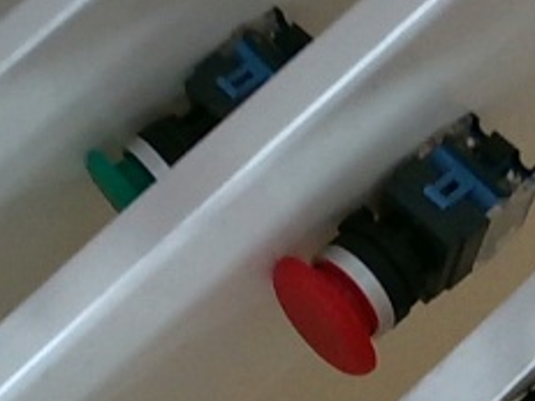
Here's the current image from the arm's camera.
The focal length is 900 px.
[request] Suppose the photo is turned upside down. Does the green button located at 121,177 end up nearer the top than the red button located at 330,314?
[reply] No.
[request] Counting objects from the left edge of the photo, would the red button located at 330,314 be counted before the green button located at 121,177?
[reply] No.
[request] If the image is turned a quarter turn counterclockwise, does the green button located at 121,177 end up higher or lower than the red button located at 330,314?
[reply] Lower.
